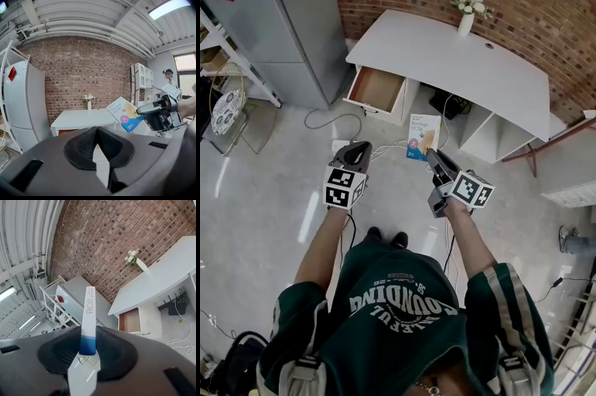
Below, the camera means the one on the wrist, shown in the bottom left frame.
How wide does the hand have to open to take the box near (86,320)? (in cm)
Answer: 2.3
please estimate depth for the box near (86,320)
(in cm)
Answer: 11.5
